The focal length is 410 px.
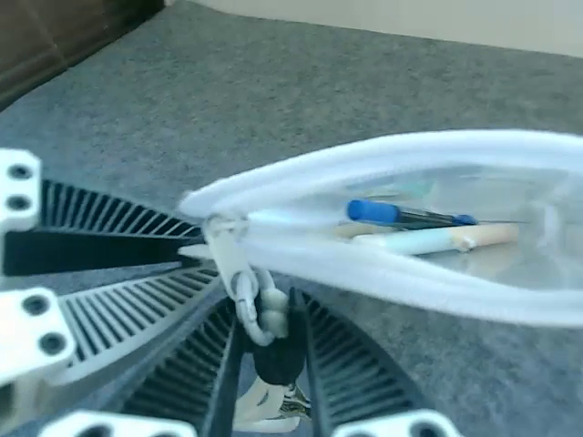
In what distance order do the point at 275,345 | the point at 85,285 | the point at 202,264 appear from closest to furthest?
the point at 275,345, the point at 202,264, the point at 85,285

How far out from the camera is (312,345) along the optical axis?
101 millimetres

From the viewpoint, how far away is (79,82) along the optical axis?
569 millimetres

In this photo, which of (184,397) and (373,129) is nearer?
(184,397)

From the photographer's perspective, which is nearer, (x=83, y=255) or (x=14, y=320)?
(x=14, y=320)

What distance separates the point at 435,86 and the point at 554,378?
0.288 m

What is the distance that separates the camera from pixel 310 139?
0.387m

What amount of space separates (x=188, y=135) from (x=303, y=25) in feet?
0.802

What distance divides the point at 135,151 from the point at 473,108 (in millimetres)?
334

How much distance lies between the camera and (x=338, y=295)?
26.6cm

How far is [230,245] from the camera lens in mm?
121

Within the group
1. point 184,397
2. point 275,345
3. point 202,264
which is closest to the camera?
point 184,397

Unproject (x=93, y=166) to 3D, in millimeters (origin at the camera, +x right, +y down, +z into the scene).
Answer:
(-217, -55, 426)

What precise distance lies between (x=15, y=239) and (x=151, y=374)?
0.233ft

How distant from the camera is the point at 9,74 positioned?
24.74 inches

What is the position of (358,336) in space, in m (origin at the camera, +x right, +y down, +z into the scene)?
(0.014, 0.030, 0.103)

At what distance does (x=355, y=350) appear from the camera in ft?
0.323

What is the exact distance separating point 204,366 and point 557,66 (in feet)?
1.431

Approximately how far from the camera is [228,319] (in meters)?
0.116

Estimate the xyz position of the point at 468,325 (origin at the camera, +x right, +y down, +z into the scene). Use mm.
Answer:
(95, 62, 238)

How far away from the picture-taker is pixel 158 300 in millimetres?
138

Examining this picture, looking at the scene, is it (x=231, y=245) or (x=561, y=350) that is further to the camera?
(x=561, y=350)
